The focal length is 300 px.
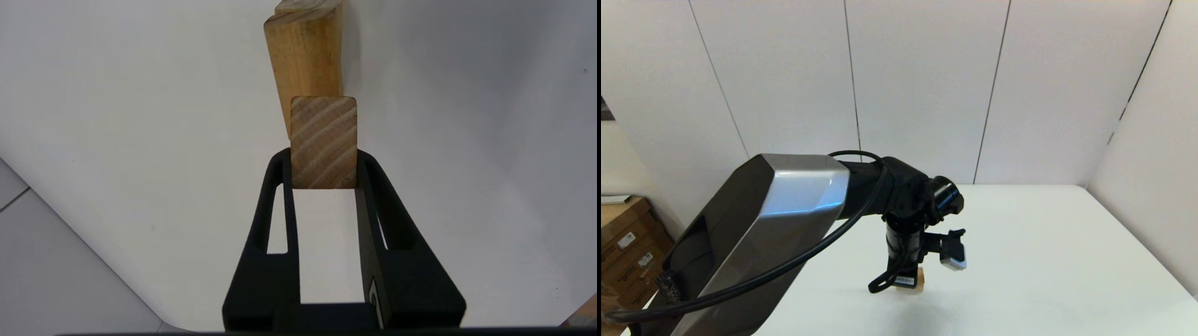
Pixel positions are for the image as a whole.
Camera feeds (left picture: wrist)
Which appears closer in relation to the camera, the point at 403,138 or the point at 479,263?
the point at 403,138

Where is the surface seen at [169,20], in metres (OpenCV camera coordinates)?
(-0.080, -0.091, 0.178)

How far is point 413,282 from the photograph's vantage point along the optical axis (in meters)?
0.069

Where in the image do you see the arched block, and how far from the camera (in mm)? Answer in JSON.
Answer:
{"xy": [304, 56], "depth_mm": 125}

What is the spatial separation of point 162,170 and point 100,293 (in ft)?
1.133

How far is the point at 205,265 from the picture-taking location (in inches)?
15.59

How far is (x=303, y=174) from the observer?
113 millimetres

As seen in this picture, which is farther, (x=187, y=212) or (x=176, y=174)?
(x=187, y=212)

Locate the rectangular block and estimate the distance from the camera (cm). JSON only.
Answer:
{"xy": [323, 140], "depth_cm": 11.0}

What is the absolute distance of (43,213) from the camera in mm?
390

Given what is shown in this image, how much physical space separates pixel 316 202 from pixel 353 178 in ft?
0.480

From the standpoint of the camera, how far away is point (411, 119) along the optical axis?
0.183 metres

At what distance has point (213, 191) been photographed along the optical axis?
282mm

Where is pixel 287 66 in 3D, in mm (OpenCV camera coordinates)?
(-7, -45, 129)

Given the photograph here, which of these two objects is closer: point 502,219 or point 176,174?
point 502,219

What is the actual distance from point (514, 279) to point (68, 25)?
1.299ft

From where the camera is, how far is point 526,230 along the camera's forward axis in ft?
0.720

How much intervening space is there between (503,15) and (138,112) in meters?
0.243

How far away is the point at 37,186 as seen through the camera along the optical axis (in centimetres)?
36.3
